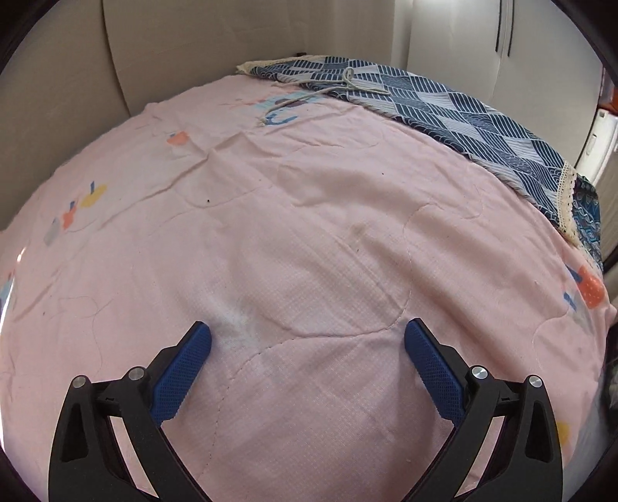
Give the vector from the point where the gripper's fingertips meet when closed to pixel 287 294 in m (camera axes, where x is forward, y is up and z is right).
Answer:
(-0.007, 0.018, -0.009)

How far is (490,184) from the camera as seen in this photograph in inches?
7.21

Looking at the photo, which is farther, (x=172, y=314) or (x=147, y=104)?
(x=147, y=104)

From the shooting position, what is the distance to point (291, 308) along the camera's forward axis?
0.386 ft

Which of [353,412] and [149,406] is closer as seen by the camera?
[149,406]

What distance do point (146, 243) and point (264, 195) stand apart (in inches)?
3.82

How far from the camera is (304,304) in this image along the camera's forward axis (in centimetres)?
11.9

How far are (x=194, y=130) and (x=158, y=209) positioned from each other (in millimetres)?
159

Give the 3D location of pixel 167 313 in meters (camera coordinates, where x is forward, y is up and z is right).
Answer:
(0.118, -0.032, -0.078)

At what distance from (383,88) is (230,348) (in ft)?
1.66

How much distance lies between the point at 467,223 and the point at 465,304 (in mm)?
71

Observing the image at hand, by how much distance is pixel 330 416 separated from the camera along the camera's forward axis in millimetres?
86

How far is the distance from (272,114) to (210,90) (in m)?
0.31

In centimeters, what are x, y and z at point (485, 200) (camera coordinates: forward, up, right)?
(16.8, 5.3, 16.9)

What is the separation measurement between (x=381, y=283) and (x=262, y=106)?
1.048 ft

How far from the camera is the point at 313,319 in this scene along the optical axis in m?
0.11

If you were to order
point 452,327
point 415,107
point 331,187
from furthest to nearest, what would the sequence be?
point 415,107 > point 331,187 > point 452,327

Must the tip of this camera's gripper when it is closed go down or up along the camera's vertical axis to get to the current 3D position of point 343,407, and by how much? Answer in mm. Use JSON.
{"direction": "down", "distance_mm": 29}

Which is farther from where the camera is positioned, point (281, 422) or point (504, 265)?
point (504, 265)

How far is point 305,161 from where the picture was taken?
19.2 cm

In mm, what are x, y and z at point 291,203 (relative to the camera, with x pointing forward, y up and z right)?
(161, 37, -8)

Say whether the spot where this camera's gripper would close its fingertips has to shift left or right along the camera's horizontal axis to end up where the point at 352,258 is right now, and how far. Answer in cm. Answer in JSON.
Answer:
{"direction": "right", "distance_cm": 2.7}

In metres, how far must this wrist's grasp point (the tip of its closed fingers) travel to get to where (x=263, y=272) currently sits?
0.04

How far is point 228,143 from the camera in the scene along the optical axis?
0.22 meters

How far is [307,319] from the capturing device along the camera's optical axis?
114 mm

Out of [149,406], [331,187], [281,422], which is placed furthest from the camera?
[331,187]

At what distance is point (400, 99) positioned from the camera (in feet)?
1.06
